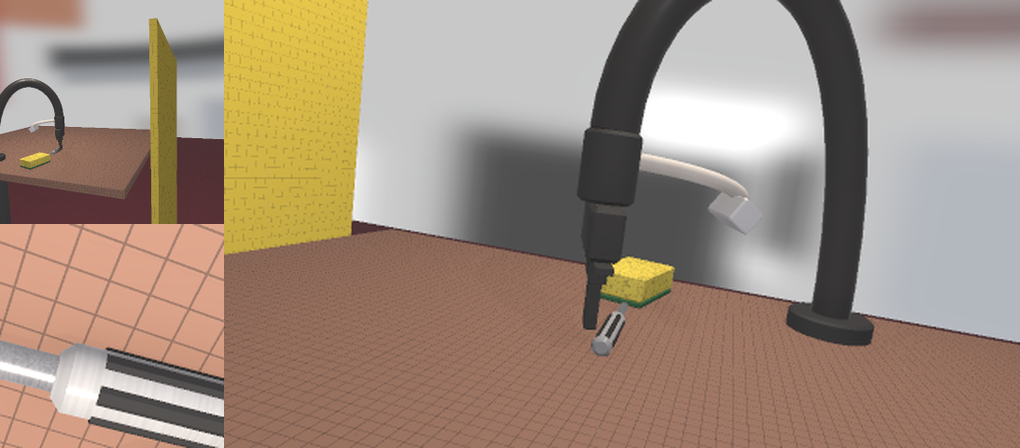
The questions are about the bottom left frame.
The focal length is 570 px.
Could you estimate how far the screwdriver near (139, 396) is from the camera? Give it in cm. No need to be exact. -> 13 cm
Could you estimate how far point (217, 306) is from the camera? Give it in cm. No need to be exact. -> 13 cm
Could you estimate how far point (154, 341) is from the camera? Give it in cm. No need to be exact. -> 14 cm
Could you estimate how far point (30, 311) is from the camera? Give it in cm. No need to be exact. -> 13 cm
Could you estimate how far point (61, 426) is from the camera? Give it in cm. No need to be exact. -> 15 cm
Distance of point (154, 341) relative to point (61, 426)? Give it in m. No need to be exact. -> 0.04 m
